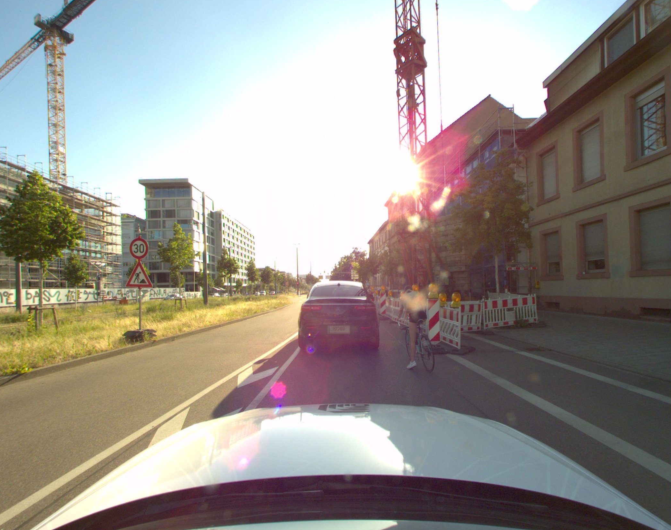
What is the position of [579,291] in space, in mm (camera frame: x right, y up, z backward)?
(9953, -1076, -12591)

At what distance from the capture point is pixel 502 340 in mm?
8709

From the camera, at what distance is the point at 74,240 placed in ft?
38.5

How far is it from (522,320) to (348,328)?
6989 mm

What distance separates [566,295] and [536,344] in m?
7.13

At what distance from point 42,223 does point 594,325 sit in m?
18.4

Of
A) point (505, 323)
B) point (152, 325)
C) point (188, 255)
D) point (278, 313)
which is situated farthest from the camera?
point (188, 255)

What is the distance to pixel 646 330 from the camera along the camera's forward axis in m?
8.32

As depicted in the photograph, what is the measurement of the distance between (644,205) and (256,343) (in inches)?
506

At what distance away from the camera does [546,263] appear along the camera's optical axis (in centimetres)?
1469

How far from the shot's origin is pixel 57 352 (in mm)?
6824

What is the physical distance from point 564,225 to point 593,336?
7.03m

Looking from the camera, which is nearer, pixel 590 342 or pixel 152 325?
pixel 590 342

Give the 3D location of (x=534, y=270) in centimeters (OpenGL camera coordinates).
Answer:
(985, -31, -1536)

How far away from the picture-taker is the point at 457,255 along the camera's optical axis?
16.1 meters

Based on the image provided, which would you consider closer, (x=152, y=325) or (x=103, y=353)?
(x=103, y=353)

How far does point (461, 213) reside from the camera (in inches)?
471

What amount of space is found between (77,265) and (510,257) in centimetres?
3814

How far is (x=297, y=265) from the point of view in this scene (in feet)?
244

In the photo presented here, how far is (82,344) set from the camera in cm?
820

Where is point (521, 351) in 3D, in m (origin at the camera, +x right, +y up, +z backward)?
(4.40, -2.03, -7.21)

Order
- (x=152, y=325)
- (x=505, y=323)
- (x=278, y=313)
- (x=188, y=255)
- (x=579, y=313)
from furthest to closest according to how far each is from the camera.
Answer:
(x=188, y=255)
(x=278, y=313)
(x=579, y=313)
(x=152, y=325)
(x=505, y=323)

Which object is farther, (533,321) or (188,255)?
(188,255)
